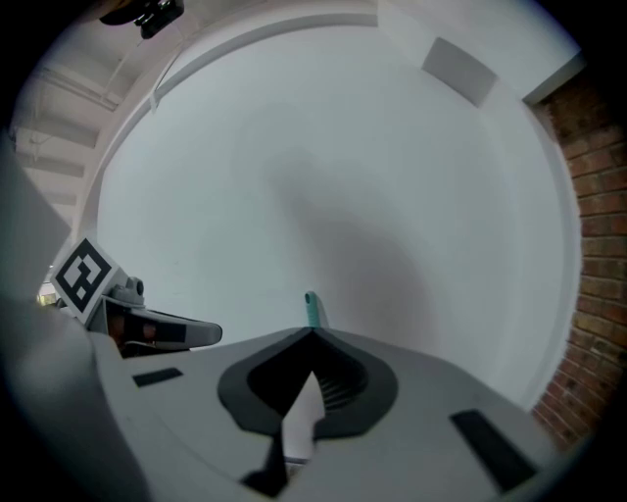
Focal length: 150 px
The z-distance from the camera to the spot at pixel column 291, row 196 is 29 cm.
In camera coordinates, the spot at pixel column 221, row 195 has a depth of 31 cm.
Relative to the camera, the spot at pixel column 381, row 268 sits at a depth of 27 cm.
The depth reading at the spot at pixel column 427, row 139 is 24 cm.
